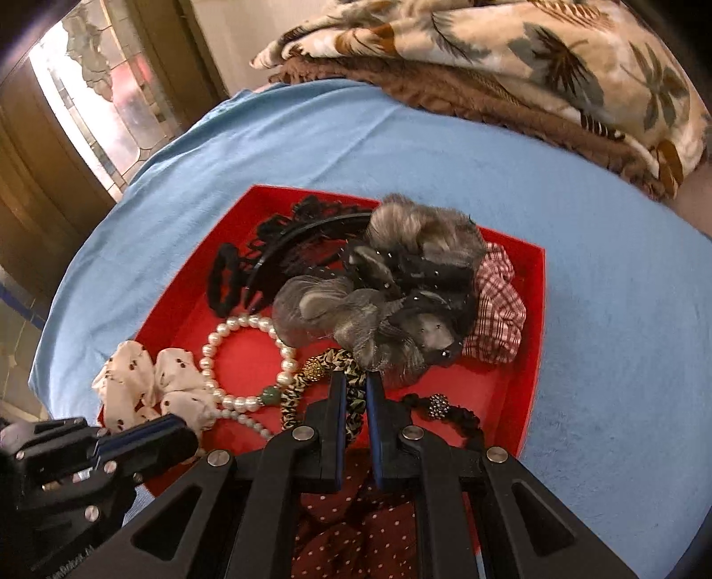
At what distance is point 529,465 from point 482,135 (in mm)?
371

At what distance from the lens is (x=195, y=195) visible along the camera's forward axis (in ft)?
0.945

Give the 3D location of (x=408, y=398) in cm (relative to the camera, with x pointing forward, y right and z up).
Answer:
(13.4, 3.0, -4.7)

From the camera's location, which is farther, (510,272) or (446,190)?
(446,190)

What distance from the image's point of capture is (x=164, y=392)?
13.3 cm

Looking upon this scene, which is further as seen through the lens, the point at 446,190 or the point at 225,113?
the point at 225,113

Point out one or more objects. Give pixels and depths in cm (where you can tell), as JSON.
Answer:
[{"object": "large pearl bracelet", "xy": [209, 352]}, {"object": "checked scrunchie", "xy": [499, 312], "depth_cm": 12.6}, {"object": "leopard-print hair tie", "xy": [345, 363]}, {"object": "red tray", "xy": [540, 312], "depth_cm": 12.4}]

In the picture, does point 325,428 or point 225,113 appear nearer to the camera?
point 325,428

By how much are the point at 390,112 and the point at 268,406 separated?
0.405 m

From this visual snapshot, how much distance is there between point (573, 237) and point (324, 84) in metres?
0.450

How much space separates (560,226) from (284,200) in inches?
9.93

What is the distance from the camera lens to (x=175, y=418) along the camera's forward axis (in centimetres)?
10.7

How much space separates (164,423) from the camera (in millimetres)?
102

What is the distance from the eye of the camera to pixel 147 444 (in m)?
0.085

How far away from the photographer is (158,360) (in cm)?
14.4

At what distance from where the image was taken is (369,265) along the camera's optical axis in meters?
0.130

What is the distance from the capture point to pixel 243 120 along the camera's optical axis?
1.307 ft

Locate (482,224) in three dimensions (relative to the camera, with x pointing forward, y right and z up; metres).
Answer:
(0.202, 0.109, 0.069)
